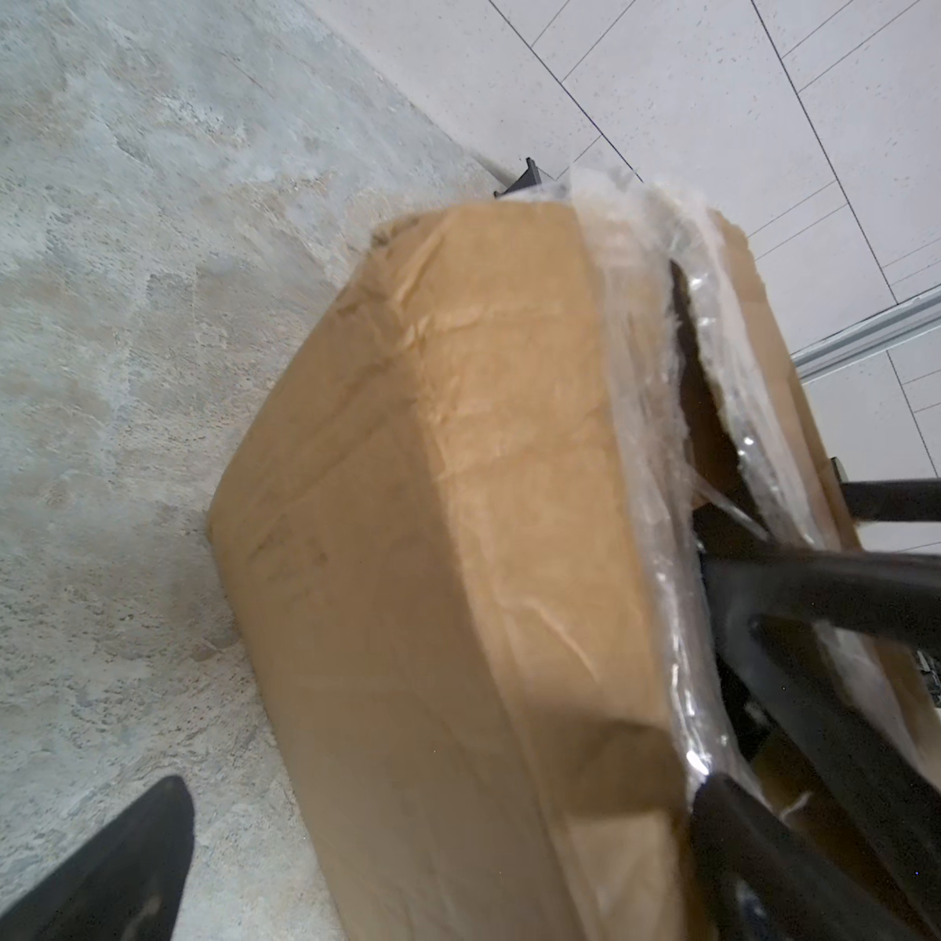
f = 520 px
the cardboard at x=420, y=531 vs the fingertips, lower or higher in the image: higher
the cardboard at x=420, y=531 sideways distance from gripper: 0.2 cm left
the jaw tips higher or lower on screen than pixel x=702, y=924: higher
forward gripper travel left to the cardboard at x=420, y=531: 1.2 cm
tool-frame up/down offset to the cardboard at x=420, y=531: 4.6 cm up
